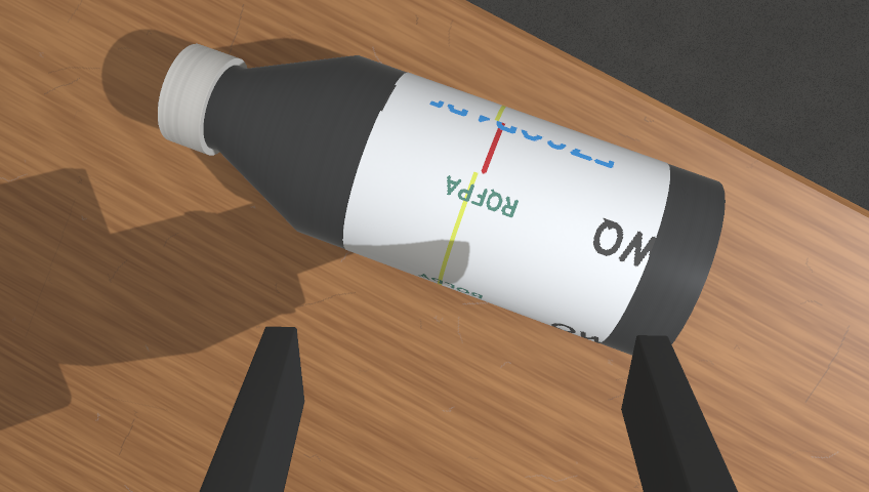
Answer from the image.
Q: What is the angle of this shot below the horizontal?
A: 78°
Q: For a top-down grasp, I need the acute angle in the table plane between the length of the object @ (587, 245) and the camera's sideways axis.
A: 19°
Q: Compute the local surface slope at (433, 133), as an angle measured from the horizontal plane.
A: 32°
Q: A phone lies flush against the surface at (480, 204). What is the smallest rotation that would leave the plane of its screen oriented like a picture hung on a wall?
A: 87°
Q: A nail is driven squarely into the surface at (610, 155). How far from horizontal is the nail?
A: 26°
